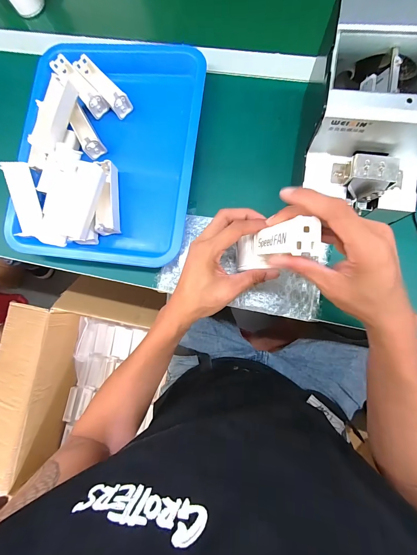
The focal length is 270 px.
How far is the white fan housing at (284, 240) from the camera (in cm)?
28.3
